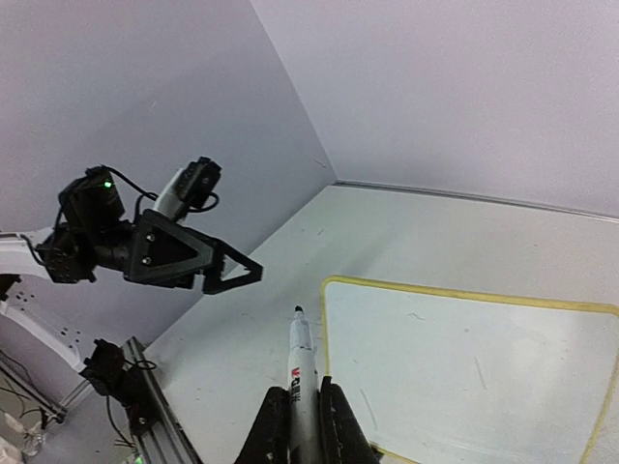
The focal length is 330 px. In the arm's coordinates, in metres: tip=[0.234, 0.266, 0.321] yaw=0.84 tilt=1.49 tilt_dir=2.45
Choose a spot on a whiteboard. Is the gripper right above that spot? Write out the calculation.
Whiteboard: pixel (469, 377)
Going straight down, the gripper lands: below the image
Offset right in the image ≈ 0.070 m
Offset up in the image ≈ 0.094 m
Image right, in the arm's axes = (cos(yaw), sin(yaw)) = (cos(0.84), sin(0.84)) = (0.667, 0.745)
Image up, in the arm's axes = (-sin(yaw), cos(yaw)) = (-0.745, 0.667)
Move = offset right × image right + offset up × image up = 0.070 × (0.667, 0.745) + 0.094 × (-0.745, 0.667) = (-0.023, 0.115) m
Target = tip + move = (0.234, 0.266) + (-0.023, 0.115) = (0.211, 0.381) m
Length of the move = √((-0.023)² + 0.115²) = 0.117 m
Lined up (within 0.02 m)? 0.117 ≥ 0.02, so no
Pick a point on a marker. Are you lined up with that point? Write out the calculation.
Marker: pixel (304, 447)
Going straight down, the gripper lands: below the image
Offset right in the image ≈ 0.006 m
Offset up in the image ≈ -0.024 m (as if seen from straight overhead; perspective puts the point's pixel above the landing spot)
Image right, in the arm's axes = (cos(yaw), sin(yaw)) = (cos(0.84), sin(0.84)) = (0.667, 0.745)
Image up, in the arm's axes = (-sin(yaw), cos(yaw)) = (-0.745, 0.667)
Move = offset right × image right + offset up × image up = 0.006 × (0.667, 0.745) + (-0.024) × (-0.745, 0.667) = (0.022, -0.012) m
Target = tip + move = (0.234, 0.266) + (0.022, -0.012) = (0.256, 0.254) m
Length of the move = √(0.022² + (-0.012)²) = 0.025 m
Lined up (within 0.02 m)? 0.025 ≥ 0.02, so no
